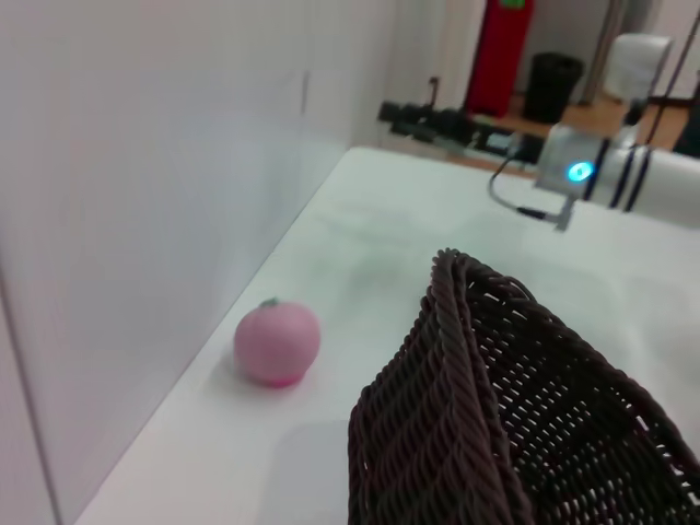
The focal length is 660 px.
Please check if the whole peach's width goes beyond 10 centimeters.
No.
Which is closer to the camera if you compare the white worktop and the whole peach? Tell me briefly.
The whole peach, by the look of it.
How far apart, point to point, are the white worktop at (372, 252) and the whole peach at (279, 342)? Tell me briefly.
About 20.8 centimeters.
